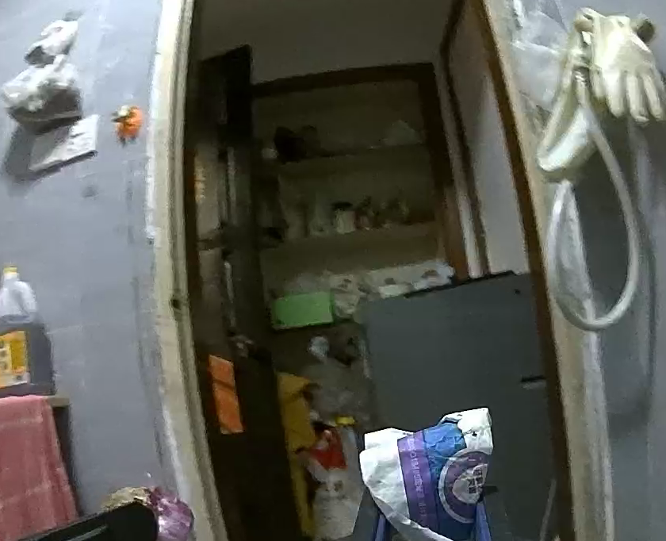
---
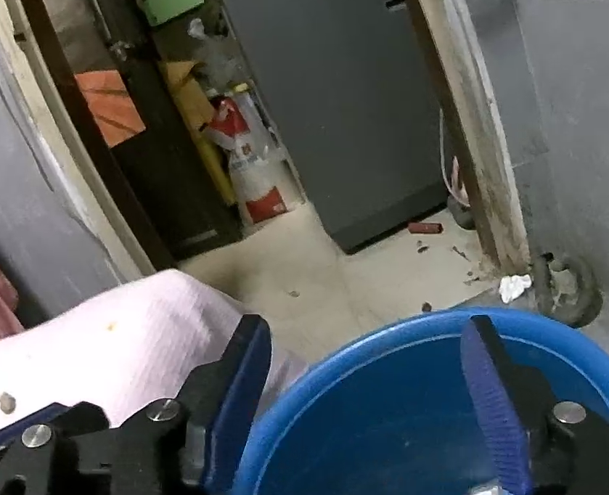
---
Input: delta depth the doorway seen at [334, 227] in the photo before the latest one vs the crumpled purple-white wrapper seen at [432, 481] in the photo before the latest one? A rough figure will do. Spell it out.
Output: two hundred eight centimetres
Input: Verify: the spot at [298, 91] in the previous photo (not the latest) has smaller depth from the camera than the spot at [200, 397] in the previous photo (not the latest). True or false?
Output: false
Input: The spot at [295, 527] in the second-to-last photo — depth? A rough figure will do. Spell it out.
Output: one hundred fifty-one centimetres
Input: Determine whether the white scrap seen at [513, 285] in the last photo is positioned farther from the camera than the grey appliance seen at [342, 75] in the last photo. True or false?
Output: false
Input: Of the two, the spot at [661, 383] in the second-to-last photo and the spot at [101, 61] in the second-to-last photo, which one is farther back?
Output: the spot at [101, 61] in the second-to-last photo
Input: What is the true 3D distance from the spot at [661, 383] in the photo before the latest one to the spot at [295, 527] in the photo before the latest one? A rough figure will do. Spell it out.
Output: one hundred thirty centimetres
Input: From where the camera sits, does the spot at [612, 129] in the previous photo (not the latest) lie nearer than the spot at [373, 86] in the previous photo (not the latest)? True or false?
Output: true
